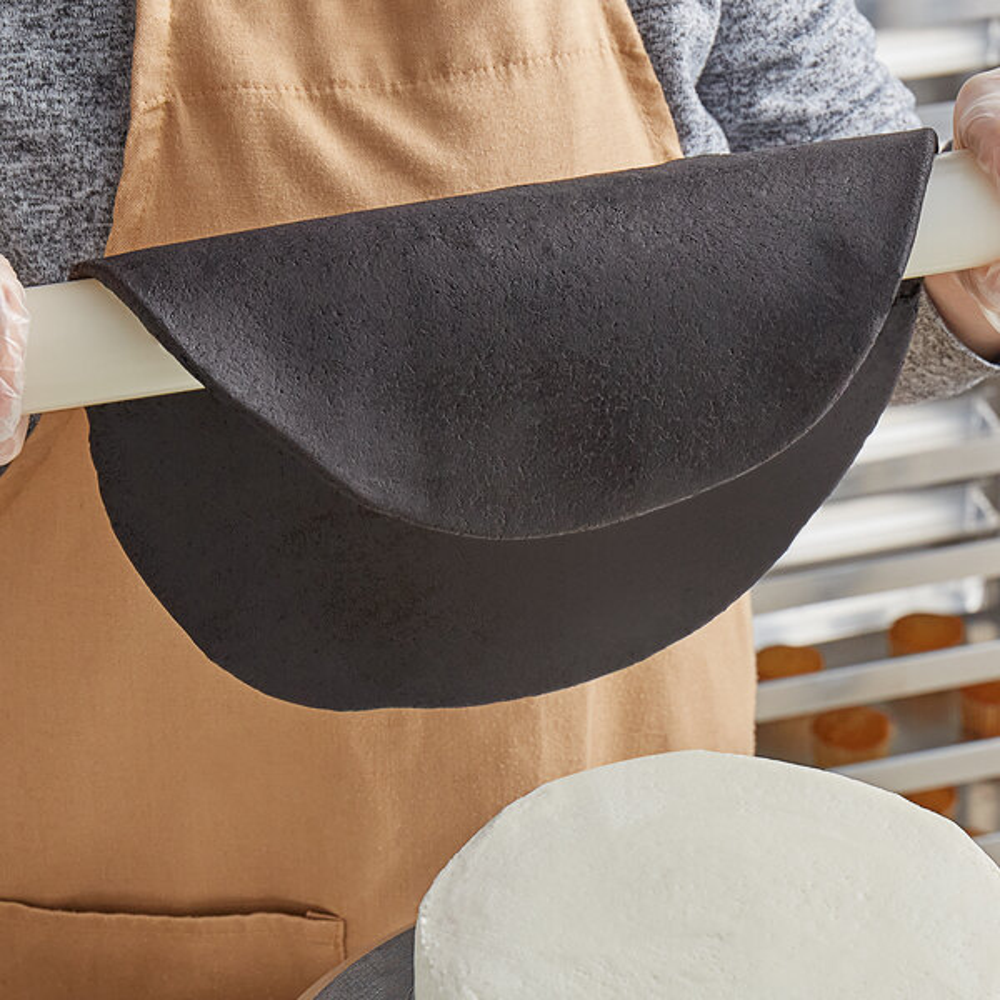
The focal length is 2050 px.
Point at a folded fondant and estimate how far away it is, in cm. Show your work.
Location: (510, 417)
Endpoints: (124, 544), (910, 284)
Apparent span = √((910 - 124)² + (544 - 284)²) = 828 px
True span ≈ 33.4 cm
Distance = focal length × true span / apparent span = 2050 × 33.4 / 828 = 82.7 cm
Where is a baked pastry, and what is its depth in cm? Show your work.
Location: (850, 735)
Endpoints: (814, 744), (892, 727)
Apparent span = √((892 - 814)² + (744 - 727)²) = 80 px
True span ≈ 6.7 cm
Distance = focal length × true span / apparent span = 2050 × 6.7 / 80 = 171.7 cm
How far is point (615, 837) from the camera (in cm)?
90.2
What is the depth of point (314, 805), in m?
1.068
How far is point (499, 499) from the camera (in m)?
0.810
